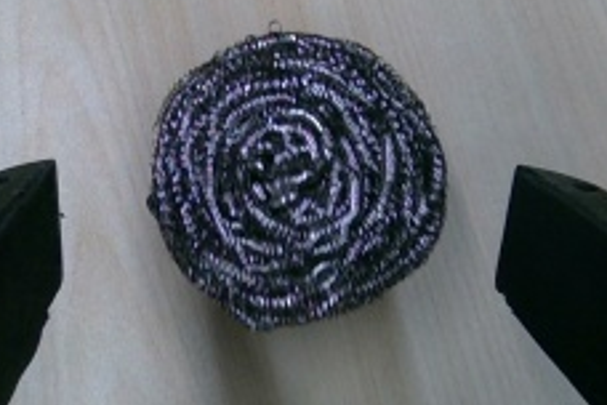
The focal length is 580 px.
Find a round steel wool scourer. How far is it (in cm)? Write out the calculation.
Location: (299, 193)
Edge pixels: (165, 241), (424, 111)
Span in the image = √((424 − 165)² + (241 − 111)²) = 290 px
Actual span ≈ 5.5 cm
Distance from the camera = focal length × actual span / span in the image = 580 × 5.5 / 290 = 11.0 cm
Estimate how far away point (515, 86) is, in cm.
14.5
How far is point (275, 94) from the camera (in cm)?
10.9
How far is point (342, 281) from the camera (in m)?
0.103
